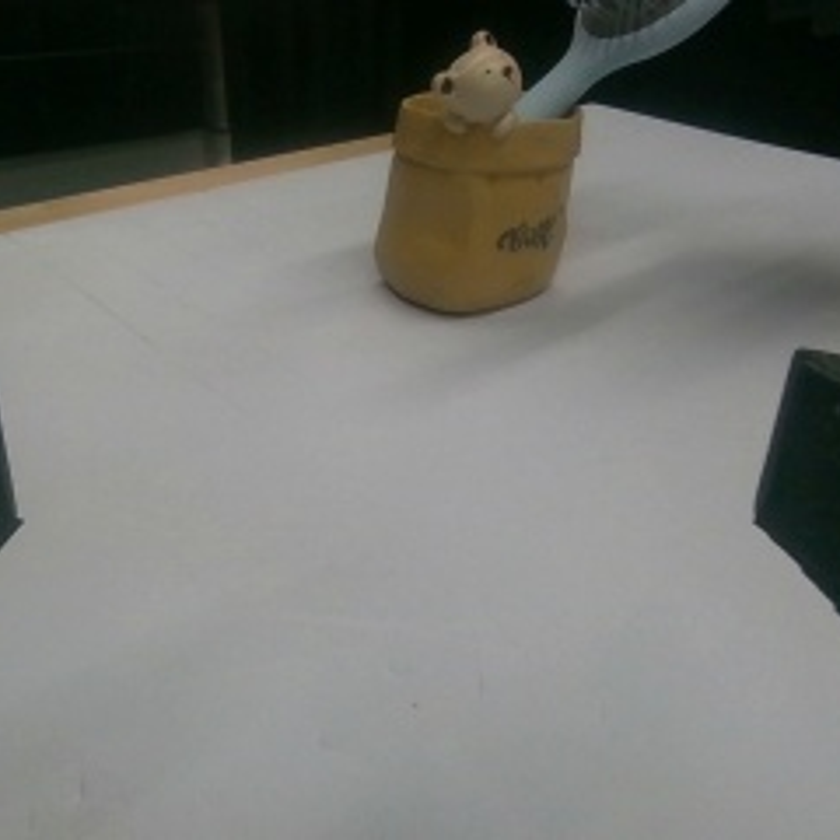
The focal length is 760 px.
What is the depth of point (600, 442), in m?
0.339
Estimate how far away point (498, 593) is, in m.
0.265
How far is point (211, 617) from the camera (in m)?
0.252
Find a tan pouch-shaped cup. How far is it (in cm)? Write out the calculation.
Location: (474, 229)
Edges: (458, 314), (488, 130)
Apparent size = sqrt((488 - 458)^2 + (314 - 130)^2) = 186 px
True size: about 9.8 cm
Distance from the camera = focal length * true size / apparent size = 760 * 9.8 / 186 = 40.0 cm
